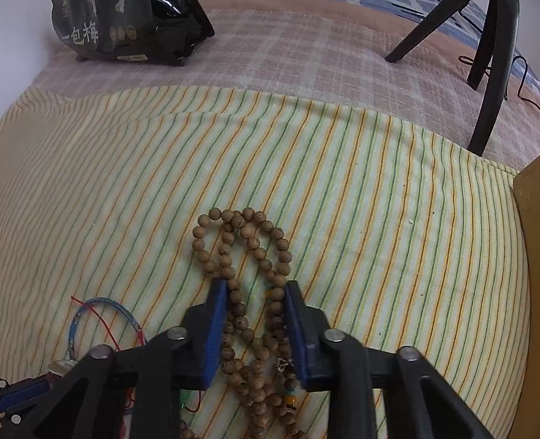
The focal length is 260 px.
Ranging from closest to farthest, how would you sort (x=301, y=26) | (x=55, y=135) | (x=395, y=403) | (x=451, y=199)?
1. (x=395, y=403)
2. (x=451, y=199)
3. (x=55, y=135)
4. (x=301, y=26)

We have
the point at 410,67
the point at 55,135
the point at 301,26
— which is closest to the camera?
the point at 55,135

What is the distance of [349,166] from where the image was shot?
0.153 meters

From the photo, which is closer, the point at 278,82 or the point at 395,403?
the point at 395,403

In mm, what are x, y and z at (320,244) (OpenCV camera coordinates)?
(27, 14, 137)

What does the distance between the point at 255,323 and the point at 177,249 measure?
0.195 ft

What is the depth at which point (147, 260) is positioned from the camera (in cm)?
13.6

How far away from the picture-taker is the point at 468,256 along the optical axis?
129 millimetres

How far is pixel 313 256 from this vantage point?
13.5 centimetres

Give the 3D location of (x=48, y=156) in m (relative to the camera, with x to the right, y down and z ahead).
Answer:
(-0.209, -0.061, 0.169)

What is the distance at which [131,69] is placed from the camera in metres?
0.211

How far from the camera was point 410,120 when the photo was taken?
17.4 centimetres

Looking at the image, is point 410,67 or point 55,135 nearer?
point 55,135

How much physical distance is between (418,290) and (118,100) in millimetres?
276

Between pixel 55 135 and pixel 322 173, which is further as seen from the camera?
pixel 55 135

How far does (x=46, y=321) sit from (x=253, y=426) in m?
0.156

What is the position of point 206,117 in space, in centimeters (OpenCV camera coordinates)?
(-4.5, -7.4, 17.2)

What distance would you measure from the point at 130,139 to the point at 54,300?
0.134m

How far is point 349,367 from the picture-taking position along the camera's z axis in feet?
0.210

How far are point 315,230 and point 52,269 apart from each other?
0.602ft

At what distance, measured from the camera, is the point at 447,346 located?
0.361 feet

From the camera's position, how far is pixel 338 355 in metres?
0.070

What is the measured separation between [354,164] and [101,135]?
19.9 centimetres
